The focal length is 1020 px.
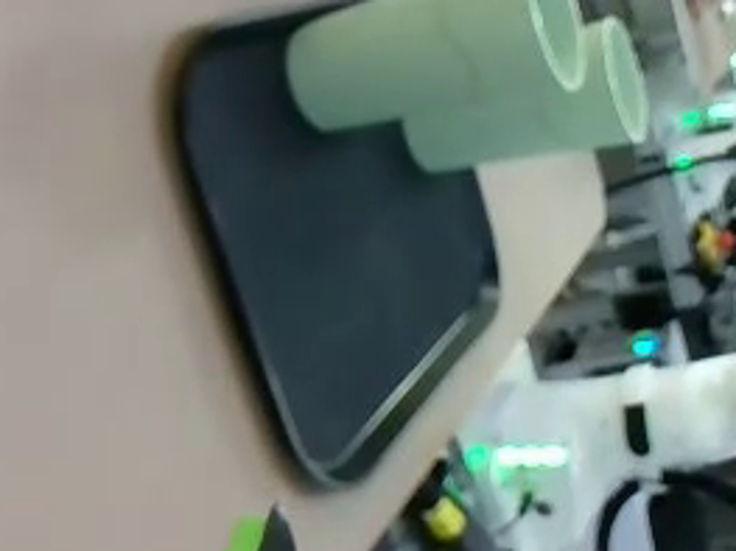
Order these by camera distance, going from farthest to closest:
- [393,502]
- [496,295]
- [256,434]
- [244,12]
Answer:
[496,295] → [393,502] → [244,12] → [256,434]

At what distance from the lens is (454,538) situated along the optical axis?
933 millimetres

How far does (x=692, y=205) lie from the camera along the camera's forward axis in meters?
2.393

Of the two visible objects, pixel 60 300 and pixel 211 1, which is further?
pixel 211 1

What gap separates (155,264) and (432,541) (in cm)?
57.0

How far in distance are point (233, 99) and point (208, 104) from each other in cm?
2.4

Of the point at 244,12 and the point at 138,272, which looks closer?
the point at 138,272

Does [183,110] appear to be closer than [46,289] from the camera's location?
No

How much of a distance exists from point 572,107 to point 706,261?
1.891 m

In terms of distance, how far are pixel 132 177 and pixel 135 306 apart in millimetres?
60

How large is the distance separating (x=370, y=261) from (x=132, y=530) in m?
0.271

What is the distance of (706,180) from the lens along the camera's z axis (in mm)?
2438

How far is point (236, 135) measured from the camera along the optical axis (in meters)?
0.539

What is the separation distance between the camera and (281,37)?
1.955ft

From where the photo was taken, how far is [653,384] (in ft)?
3.400

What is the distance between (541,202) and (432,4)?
0.453 m

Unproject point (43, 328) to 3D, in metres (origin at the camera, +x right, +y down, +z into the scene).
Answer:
(-0.132, 0.023, 0.404)

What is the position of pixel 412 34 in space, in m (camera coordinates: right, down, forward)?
(0.023, -0.131, 0.547)

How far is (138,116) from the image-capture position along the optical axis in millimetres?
475

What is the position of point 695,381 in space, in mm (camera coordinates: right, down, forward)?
(336, 115, 1023)

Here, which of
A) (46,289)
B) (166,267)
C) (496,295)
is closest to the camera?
(46,289)

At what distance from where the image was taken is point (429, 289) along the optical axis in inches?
28.24

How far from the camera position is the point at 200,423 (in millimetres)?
480
